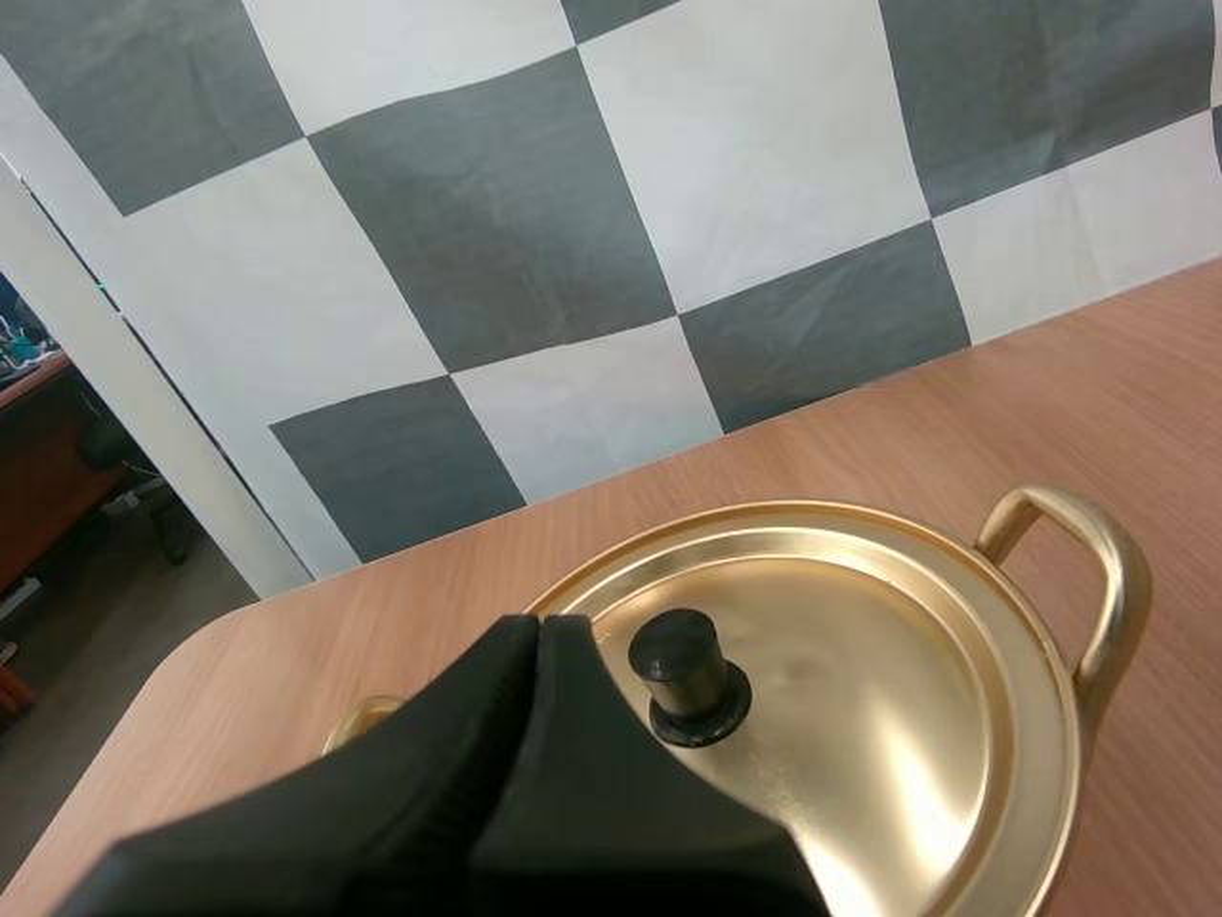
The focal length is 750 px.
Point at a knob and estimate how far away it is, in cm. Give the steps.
Location: (697, 688)
Edges: (657, 618), (718, 739)
Apparent size = √((718 − 657)² + (739 − 618)²) = 136 px
Real size ≈ 3.3 cm
Distance = focal length × real size ÷ apparent size = 750 × 3.3 ÷ 136 = 18.2 cm
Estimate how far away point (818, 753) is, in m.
0.176
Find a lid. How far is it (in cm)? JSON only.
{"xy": [909, 707], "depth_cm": 18.1}
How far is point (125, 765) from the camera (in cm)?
39.9
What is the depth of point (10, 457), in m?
2.800
